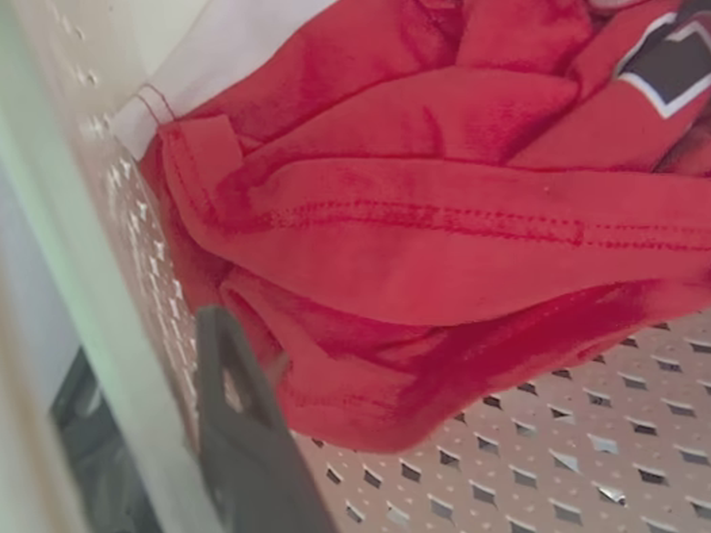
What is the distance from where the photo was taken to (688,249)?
206 mm

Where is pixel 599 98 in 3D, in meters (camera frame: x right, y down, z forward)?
(0.063, -0.045, 0.200)

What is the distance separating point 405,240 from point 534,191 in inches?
1.42

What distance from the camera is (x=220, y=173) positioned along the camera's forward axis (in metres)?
0.20

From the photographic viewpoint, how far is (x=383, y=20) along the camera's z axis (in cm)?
22.7

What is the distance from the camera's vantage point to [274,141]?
0.20m

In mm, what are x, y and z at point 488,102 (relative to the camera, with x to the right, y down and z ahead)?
(36, -46, 204)

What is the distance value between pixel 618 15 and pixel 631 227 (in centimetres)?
6.0

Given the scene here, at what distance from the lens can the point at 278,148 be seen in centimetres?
20.4

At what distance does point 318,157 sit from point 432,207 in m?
0.04

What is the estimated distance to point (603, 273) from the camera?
202mm

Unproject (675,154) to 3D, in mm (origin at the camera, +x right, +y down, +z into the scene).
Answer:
(84, -30, 206)

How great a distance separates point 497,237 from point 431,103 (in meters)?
0.04

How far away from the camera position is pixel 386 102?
0.20 metres

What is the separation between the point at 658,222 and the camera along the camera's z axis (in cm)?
20.2

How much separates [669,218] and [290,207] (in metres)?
0.10

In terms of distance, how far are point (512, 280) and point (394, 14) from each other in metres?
0.10

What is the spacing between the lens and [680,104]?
201mm
